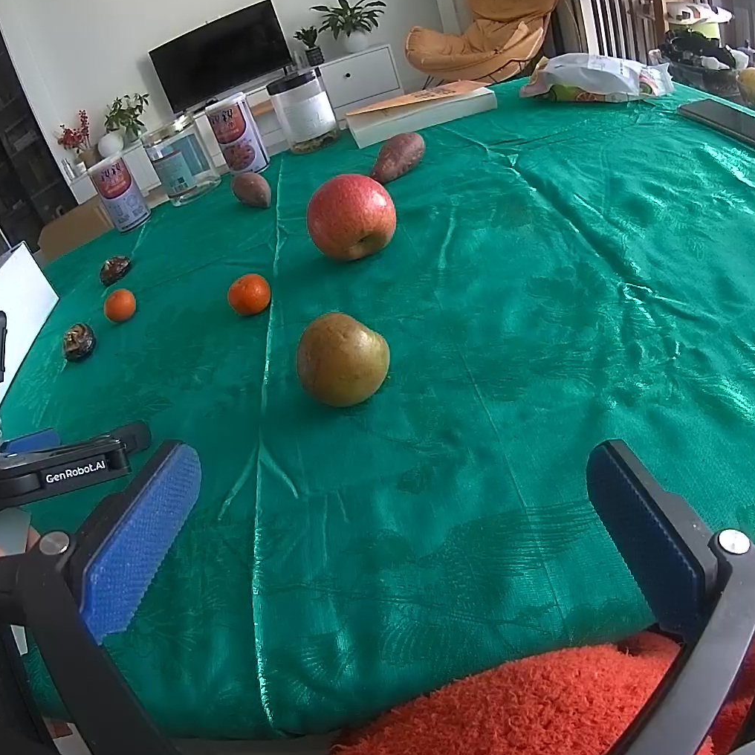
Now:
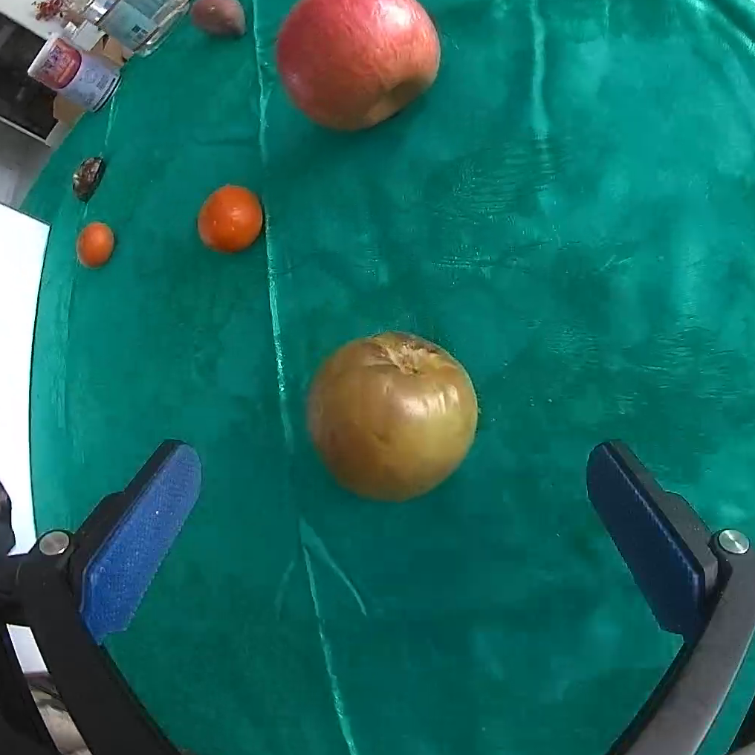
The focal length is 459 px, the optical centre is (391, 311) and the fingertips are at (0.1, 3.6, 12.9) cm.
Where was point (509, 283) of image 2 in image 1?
[412, 325]
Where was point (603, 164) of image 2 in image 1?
[472, 279]
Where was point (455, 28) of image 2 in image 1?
[406, 221]
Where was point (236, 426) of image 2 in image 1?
[222, 403]
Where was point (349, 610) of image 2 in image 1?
[284, 497]
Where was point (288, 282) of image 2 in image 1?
[281, 331]
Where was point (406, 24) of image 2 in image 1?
[382, 203]
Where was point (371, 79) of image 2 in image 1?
[358, 225]
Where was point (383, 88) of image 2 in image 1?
[363, 233]
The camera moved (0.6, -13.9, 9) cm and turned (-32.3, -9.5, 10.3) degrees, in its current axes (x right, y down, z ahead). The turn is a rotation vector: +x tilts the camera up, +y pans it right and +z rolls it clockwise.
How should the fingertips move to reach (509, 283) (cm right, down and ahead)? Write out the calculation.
Same point in image 1: (412, 325)
Lens distortion: small
Corrected for the turn = (412, 325) rotated by (32.3, 9.5, -10.3) degrees = (477, 25)
Shift in y = 25 - 283 = -258 px
Pixels from centre = 25 - 311 = -286 px
Depth = (focal length · move down - pixels from centre · move ahead) / shift = (459 · (-13.9) - (-286) · 9) / (-258) = (-6380.1 - (-2574)) / (-258) = -3806.1 / (-258) = 14.8 cm
Right of the camera = (x - centre x) · depth / focal length = (509 - 391) · 14.8 / 459 = 3.8 cm
Down from the camera = (y - centre y) · depth / focal length = (283 - 311) · 14.8 / 459 = -0.9 cm
From the fingertips = (right, down, depth) - fingertips = (3.8, -0.9, 14.8) - (0.1, 3.6, 12.9) = (3.7, -4.5, 1.9) cm
Between the fingers? no
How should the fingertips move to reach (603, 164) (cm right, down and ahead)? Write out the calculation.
Same point in image 1: (472, 279)
Lens distortion: significant, but it mostly cancels in the depth
Corrected for the turn = (472, 279) rotated by (32.3, 9.5, -10.3) degrees = (550, -65)
Shift in y = -65 - 164 = -229 px
Pixels from centre = -65 - 311 = -376 px
Depth = (focal length · move down - pixels from centre · move ahead) / shift = (459 · (-13.9) - (-376) · 9) / (-229) = (-6380.1 - (-3384)) / (-229) = -2996.1 / (-229) = 13.1 cm
Right of the camera ≈ 6.8 cm
Down from the camera ≈ -4.7 cm
From the fingertips = (right, down, depth) - fingertips = (6.8, -4.7, 13.1) - (0.1, 3.6, 12.9) = (6.7, -8.3, 0.2) cm
Between the fingers? no
